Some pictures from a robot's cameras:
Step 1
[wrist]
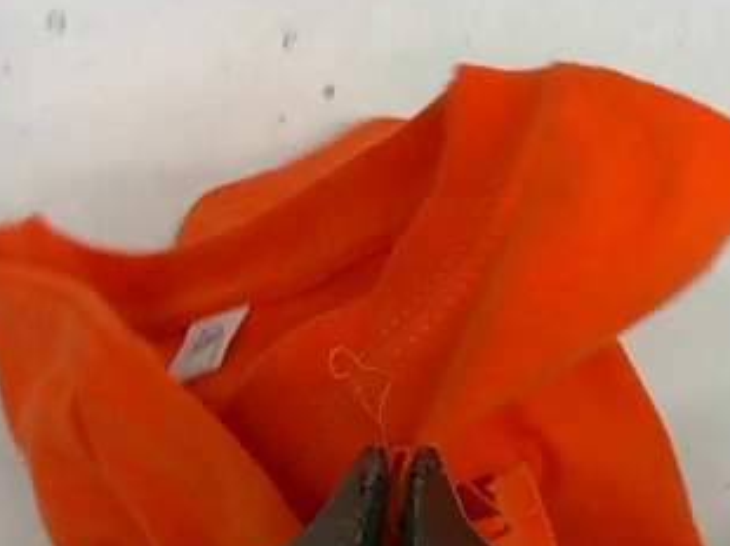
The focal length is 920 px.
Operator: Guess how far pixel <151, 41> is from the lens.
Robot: It's 15.0 inches away.
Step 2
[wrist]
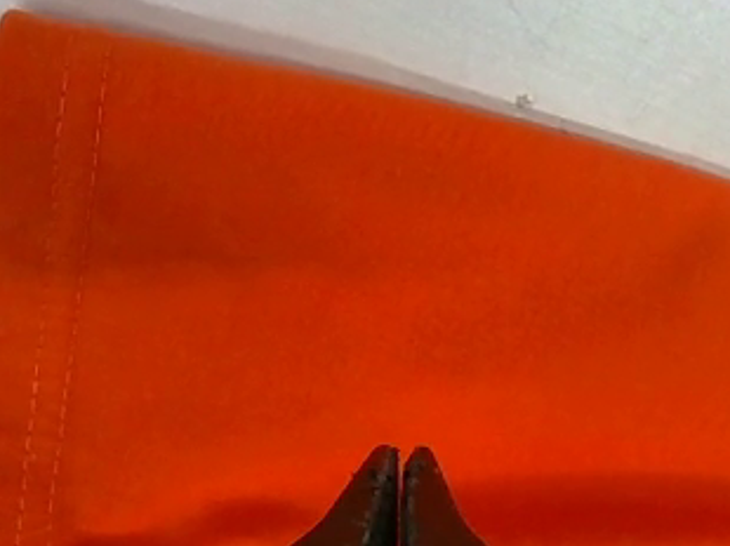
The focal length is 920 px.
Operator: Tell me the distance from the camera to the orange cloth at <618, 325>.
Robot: About 7.5 inches from the camera.
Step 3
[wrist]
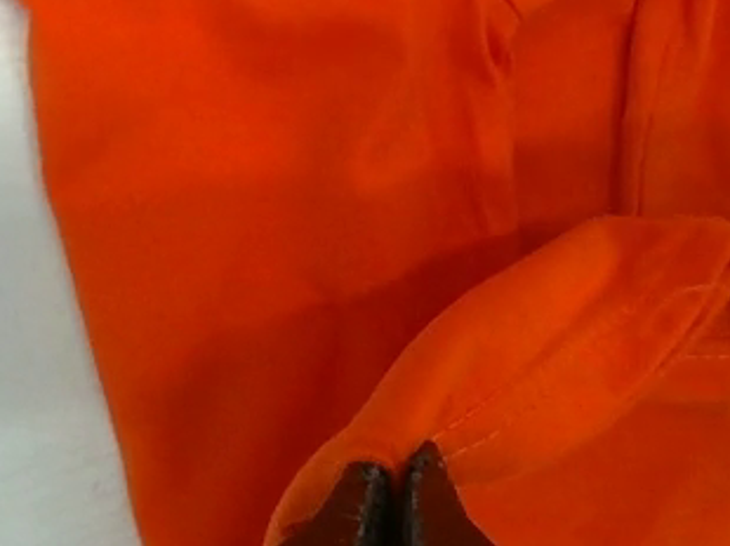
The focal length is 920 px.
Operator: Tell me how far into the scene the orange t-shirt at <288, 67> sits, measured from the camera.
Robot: The camera is 8.4 inches from the orange t-shirt at <288, 67>.
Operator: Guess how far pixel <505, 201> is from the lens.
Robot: 9.2 inches, roughly.
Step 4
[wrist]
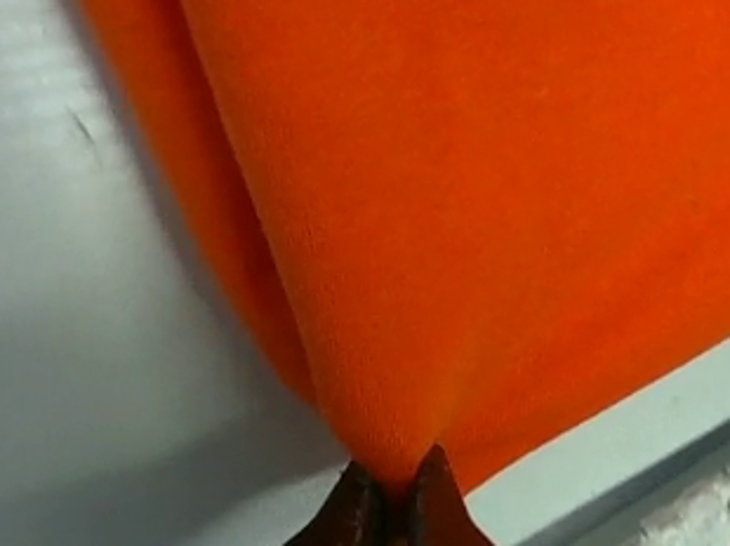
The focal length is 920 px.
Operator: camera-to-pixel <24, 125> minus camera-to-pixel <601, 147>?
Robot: That's about -1.2 inches.
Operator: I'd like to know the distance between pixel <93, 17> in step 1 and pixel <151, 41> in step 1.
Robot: Roughly 0.9 inches in a straight line.
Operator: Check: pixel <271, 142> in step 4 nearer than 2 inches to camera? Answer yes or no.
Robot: No
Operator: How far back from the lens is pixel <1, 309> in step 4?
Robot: That's 4.9 inches.
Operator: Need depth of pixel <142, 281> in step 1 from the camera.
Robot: I'd estimate 12.0 inches.
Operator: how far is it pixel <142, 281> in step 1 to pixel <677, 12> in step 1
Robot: Approximately 11.8 inches.
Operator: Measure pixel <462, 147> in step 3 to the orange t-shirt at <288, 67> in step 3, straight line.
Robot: 1.8 inches or so.
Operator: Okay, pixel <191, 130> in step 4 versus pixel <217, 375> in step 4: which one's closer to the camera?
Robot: pixel <191, 130> in step 4
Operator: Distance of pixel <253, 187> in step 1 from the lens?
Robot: Its depth is about 14.5 inches.
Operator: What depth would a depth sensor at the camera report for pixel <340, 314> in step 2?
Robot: About 7.4 inches.
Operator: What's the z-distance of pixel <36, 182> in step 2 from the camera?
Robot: The depth is 6.8 inches.
